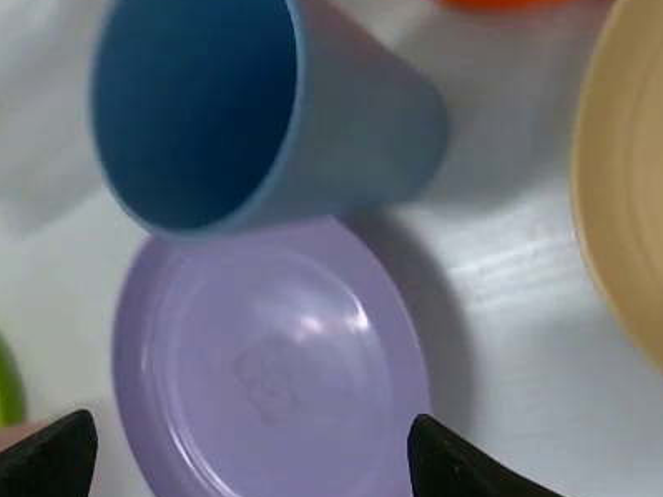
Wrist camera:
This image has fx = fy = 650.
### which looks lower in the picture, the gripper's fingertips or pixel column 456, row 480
pixel column 456, row 480

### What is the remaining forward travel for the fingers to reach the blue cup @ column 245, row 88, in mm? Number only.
155

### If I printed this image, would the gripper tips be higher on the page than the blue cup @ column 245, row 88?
no

